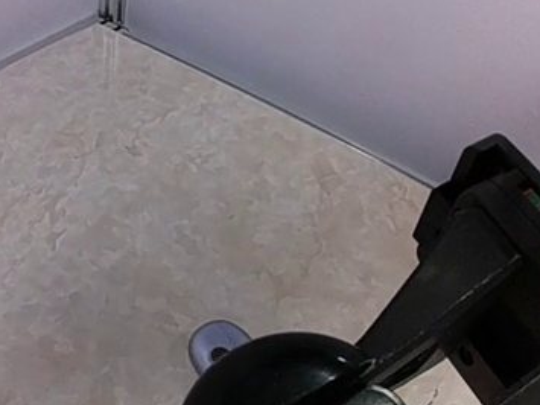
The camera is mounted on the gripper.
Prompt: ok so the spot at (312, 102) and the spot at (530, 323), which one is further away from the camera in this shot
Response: the spot at (312, 102)

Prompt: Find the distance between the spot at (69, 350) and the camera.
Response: 376 mm

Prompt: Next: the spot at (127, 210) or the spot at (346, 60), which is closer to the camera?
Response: the spot at (127, 210)

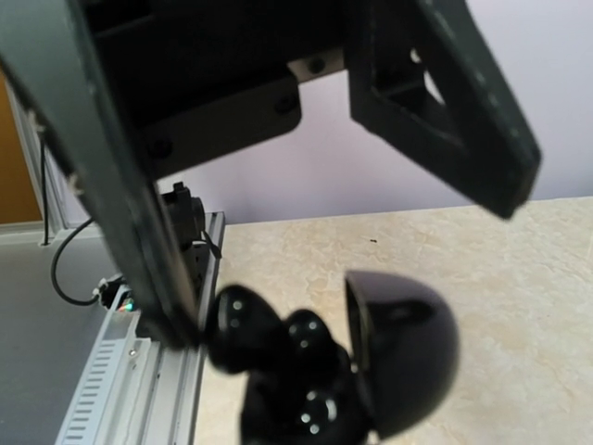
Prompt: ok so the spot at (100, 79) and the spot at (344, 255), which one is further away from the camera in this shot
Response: the spot at (344, 255)

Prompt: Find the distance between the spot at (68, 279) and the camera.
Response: 646 mm

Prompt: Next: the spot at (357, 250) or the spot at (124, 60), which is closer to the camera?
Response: the spot at (124, 60)

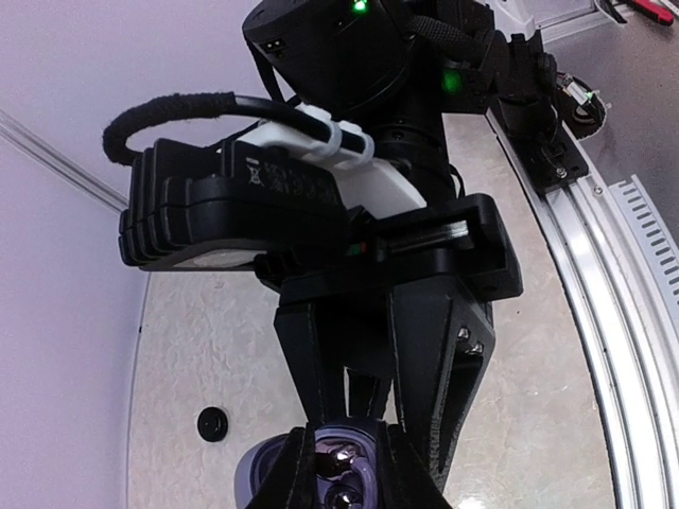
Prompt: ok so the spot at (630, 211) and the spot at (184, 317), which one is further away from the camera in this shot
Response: the spot at (184, 317)

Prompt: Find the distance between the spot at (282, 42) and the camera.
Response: 129 mm

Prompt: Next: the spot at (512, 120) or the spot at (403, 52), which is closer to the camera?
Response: the spot at (403, 52)

